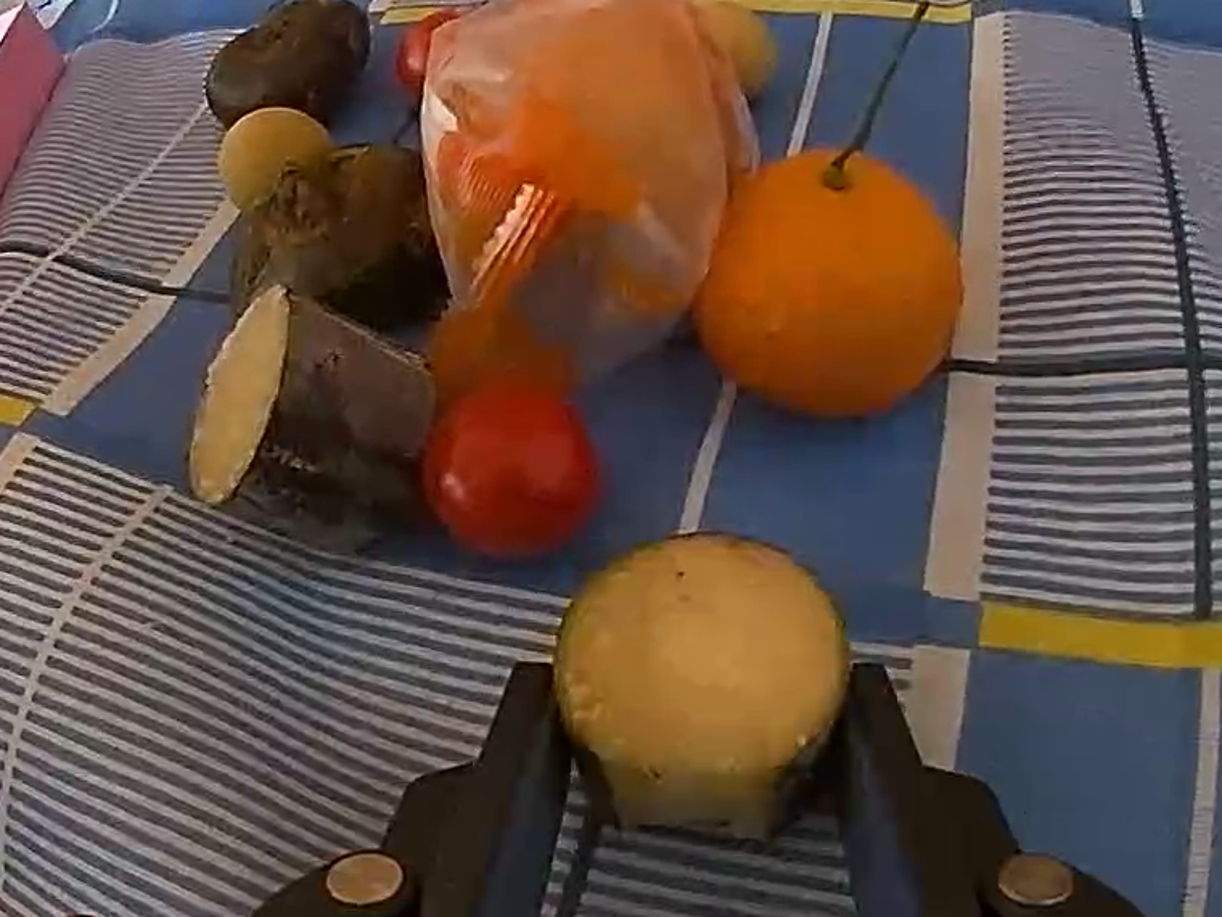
If the bigger orange at <828, 295> were shoved to the left across the picture, would it head toward the middle or the edge?
Answer: the middle
Name the side of the bigger orange at <828, 295> where the red tomato at <507, 460> is, left or right.
Answer: left
